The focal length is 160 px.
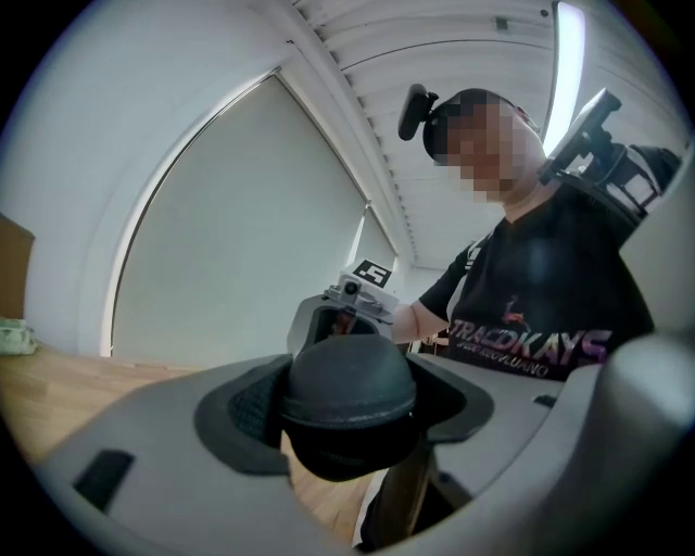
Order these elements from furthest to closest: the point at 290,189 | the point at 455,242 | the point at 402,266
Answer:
the point at 402,266 > the point at 455,242 > the point at 290,189

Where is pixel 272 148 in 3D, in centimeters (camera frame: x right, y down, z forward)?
(-48.5, -81.4, 82.4)

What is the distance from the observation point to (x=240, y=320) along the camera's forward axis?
2.684 ft

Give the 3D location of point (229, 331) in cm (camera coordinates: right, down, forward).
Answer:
(-65.2, 30.6, 75.7)

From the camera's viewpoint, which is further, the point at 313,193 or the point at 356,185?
the point at 356,185

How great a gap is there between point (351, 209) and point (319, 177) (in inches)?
22.99

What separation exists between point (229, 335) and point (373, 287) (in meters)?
0.923

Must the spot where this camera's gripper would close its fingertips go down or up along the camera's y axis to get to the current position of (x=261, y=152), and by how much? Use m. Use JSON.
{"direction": "up", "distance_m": 0.796}

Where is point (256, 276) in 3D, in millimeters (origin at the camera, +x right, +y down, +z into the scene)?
(-544, 1, 896)

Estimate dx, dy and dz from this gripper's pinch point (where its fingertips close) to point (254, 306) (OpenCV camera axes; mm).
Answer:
(-573, 131, 788)

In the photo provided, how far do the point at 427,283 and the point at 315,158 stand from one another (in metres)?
3.598

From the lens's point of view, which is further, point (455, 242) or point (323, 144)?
point (455, 242)

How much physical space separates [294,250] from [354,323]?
104.4 centimetres

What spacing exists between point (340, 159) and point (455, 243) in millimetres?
2659

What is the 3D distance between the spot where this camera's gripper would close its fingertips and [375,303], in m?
0.122

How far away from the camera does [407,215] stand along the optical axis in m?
2.595

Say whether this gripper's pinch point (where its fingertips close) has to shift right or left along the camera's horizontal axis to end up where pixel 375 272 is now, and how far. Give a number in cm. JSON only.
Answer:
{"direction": "right", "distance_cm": 3.5}

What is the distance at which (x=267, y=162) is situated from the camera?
82.7 cm

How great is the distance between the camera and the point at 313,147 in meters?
1.121

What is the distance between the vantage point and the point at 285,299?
1.109m

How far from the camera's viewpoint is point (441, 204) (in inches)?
82.88

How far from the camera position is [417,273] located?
3959 millimetres

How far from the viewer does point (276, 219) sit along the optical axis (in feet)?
3.169

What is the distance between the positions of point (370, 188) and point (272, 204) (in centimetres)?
140.2

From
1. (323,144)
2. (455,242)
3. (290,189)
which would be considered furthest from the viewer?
(455,242)

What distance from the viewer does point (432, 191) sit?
193.7cm

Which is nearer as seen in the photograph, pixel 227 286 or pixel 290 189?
pixel 227 286
